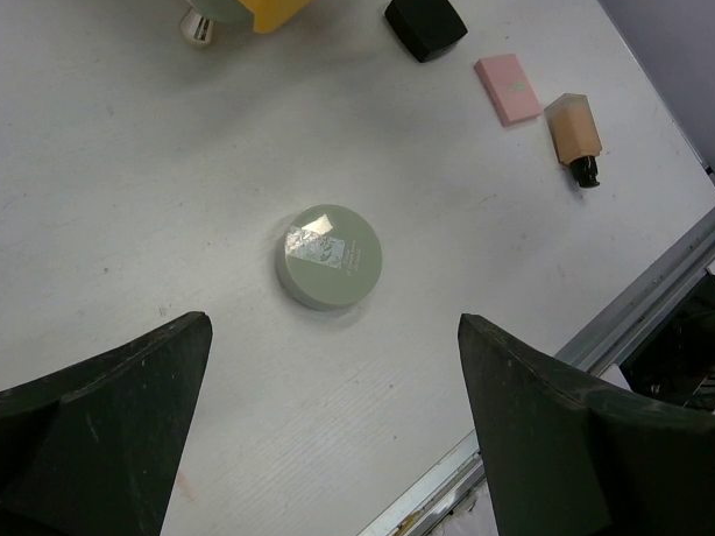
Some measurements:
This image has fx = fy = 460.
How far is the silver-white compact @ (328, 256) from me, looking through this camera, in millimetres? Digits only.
330
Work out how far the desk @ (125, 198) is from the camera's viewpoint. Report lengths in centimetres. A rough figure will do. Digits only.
31
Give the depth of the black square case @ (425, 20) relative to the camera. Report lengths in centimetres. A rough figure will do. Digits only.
44
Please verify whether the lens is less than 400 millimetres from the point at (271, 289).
Yes
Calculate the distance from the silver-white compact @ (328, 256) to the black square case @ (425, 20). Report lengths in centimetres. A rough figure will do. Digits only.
27
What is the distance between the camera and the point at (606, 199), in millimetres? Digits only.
505
